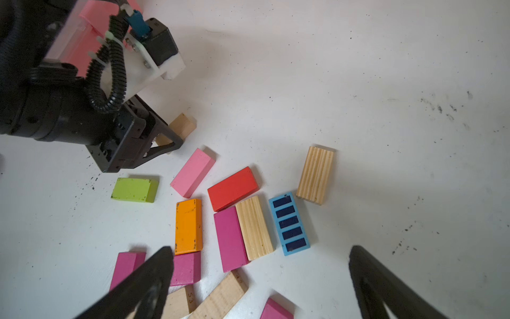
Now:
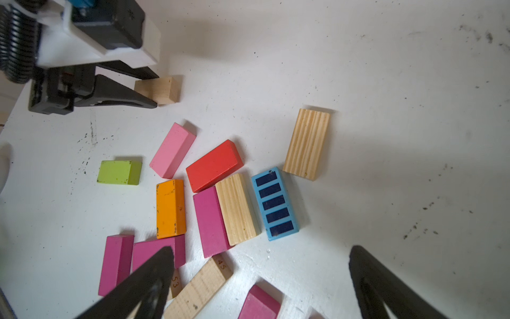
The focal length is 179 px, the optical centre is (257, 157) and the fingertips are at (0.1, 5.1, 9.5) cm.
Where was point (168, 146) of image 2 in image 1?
[190, 168]
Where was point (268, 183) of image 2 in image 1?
[284, 205]
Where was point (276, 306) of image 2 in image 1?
[291, 316]
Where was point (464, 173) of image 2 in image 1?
[431, 204]
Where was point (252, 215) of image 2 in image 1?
[269, 233]
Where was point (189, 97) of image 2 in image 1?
[210, 127]
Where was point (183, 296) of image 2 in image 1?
[201, 310]
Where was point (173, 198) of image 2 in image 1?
[193, 216]
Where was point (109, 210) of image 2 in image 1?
[119, 227]
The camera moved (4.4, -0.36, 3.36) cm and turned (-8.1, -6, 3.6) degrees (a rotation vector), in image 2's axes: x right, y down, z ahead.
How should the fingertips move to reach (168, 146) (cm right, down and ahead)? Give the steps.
Same point in image 1: (190, 168)
Lens distortion: small
Without the rotation = (190, 168) rotated by (8.1, 6, -3.6) degrees = (211, 146)
Disparity in x = 211 - 168 = 43 px
Pixels from centre = 211 - 257 = -46 px
Depth = (focal length * move right - pixels from centre * move ahead) / disparity = (179 * 4.4 - (-46) * 3.36) / 43 = (787.6 - (-154.56)) / 43 = 942.16 / 43 = 21.9 cm
Right of the camera = (x - centre x) * depth / focal length = (168 - 257) * 21.9 / 179 = -10.9 cm
Down from the camera = (y - centre y) * depth / focal length = (146 - 157) * 21.9 / 179 = -1.3 cm
From the fingertips = (right, down, depth) - fingertips = (-10.9, -1.3, 21.9) - (0.1, 5.1, 9.5) = (-11.0, -6.4, 12.4) cm
Between the fingers? no
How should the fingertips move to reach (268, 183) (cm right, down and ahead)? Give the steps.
Same point in image 1: (284, 205)
Lens distortion: small
Without the rotation = (284, 205) rotated by (8.1, 6, -3.6) degrees = (305, 177)
Disparity in x = 305 - 268 = 37 px
Pixels from centre = 305 - 257 = 48 px
Depth = (focal length * move right - pixels from centre * move ahead) / disparity = (179 * 4.4 - 48 * 3.36) / 37 = (787.6 - 161.28) / 37 = 626.32 / 37 = 16.9 cm
Right of the camera ~ 1.1 cm
Down from the camera ~ 2.3 cm
From the fingertips = (right, down, depth) - fingertips = (1.1, 2.3, 16.9) - (0.1, 5.1, 9.5) = (1.0, -2.8, 7.4) cm
Between the fingers? no
